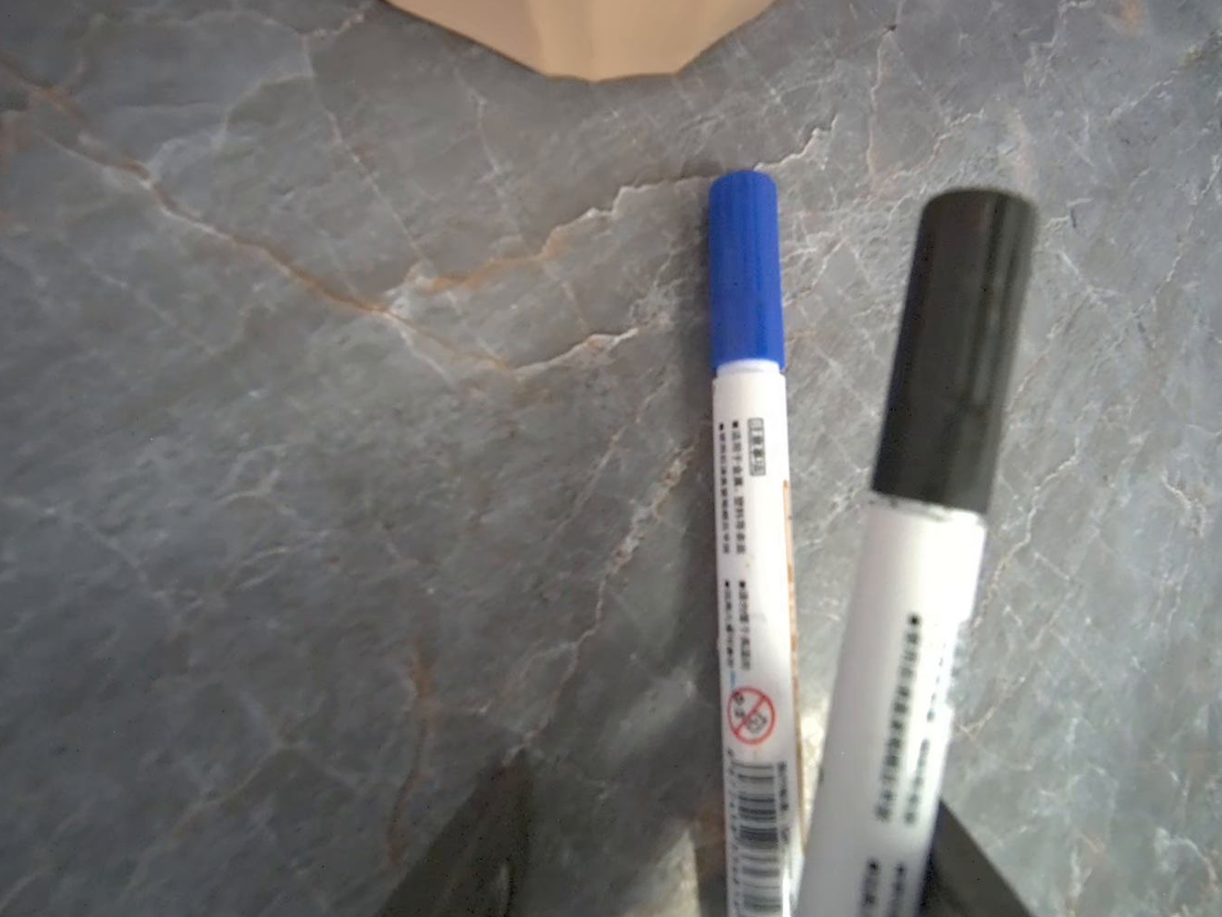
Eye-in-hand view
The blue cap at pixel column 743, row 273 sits 11 cm from the camera.
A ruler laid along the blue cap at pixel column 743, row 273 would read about 3 cm.
